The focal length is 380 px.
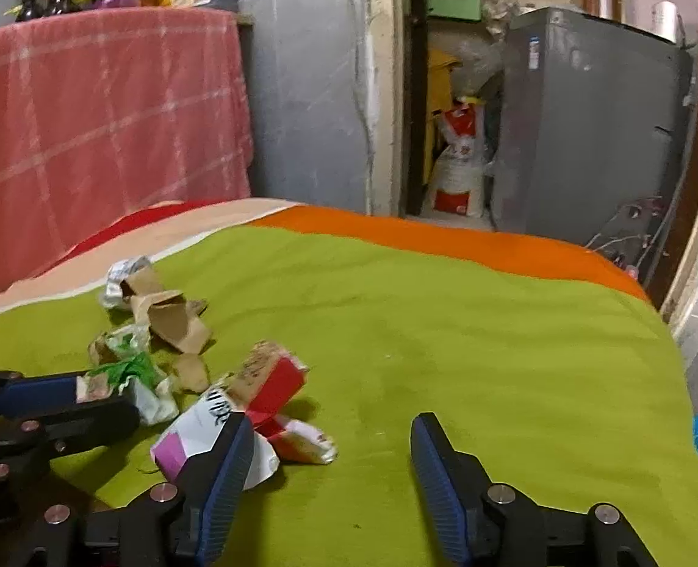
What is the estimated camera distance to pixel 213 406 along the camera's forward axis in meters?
0.119

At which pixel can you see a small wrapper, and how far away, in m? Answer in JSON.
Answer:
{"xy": [310, 441], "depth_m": 0.126}

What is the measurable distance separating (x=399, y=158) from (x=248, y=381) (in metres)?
0.636

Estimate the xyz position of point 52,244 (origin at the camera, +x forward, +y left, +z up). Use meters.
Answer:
(0.282, 0.289, 0.048)

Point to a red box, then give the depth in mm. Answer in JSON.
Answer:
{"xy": [279, 383], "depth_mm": 131}

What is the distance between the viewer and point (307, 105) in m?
0.621

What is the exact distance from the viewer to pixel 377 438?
0.135m

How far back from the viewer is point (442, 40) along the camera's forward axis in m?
1.384

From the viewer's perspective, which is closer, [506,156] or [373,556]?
[373,556]

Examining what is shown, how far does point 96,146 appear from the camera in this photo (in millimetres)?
310

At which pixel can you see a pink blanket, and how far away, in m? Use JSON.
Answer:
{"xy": [55, 119], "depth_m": 0.251}

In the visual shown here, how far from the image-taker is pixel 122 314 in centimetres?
20.0

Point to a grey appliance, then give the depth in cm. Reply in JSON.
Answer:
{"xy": [587, 119], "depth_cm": 77.6}

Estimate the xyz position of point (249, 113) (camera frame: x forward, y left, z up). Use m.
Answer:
(0.646, 0.183, 0.328)

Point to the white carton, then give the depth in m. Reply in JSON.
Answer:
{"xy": [196, 436], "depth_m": 0.114}

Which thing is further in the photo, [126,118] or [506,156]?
[506,156]

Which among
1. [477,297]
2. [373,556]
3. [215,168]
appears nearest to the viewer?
[373,556]

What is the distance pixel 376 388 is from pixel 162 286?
14.7 cm

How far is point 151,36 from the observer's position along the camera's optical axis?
337 millimetres

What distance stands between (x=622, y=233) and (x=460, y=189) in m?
0.744

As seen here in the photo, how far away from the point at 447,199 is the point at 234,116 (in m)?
1.150

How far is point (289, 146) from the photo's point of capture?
67.0cm
